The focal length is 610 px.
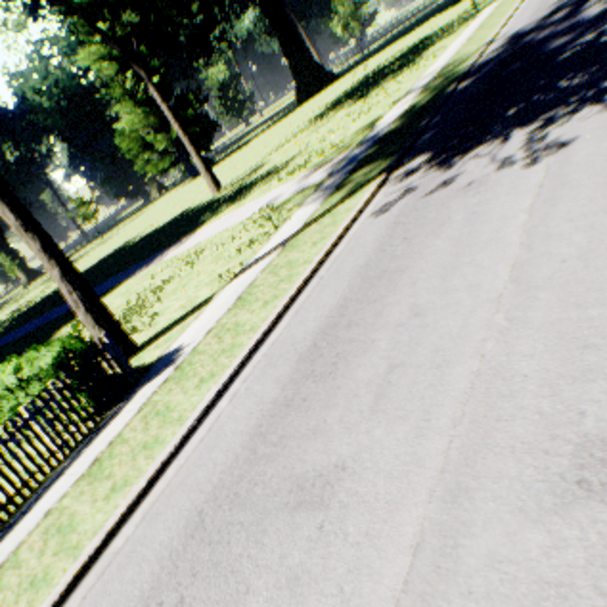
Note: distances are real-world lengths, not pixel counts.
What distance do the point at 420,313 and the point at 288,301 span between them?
3.83 meters

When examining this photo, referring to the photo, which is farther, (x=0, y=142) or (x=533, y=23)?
(x=0, y=142)

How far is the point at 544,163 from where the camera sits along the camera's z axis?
11346mm

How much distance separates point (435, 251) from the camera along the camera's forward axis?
10.4 meters

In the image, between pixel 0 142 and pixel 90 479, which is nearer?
pixel 90 479

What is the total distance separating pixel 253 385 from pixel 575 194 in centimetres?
528

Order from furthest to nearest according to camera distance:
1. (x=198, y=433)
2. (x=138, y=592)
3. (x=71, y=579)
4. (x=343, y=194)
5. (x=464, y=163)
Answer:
(x=343, y=194), (x=464, y=163), (x=198, y=433), (x=71, y=579), (x=138, y=592)

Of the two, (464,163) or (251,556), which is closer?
(251,556)

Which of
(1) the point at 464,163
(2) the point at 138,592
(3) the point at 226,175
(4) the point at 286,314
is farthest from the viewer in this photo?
(3) the point at 226,175

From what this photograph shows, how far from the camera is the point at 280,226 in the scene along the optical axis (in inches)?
733

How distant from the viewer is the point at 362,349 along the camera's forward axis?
855 cm

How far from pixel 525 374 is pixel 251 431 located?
3535mm

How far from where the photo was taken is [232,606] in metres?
5.16

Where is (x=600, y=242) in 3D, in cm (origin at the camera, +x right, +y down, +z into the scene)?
(337, -63, 780)

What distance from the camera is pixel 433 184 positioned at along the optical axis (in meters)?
14.0

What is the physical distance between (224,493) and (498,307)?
12.8 feet

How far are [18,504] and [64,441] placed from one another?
1.50 metres

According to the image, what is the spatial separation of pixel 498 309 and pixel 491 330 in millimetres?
455

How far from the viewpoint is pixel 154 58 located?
224 feet

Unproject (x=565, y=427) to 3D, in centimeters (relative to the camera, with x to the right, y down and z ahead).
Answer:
(211, 106, 524)

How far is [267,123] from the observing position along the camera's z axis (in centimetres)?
8292

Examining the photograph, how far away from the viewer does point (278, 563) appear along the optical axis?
538 cm

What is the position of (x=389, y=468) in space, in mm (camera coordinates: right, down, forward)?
(804, 1608, 5882)
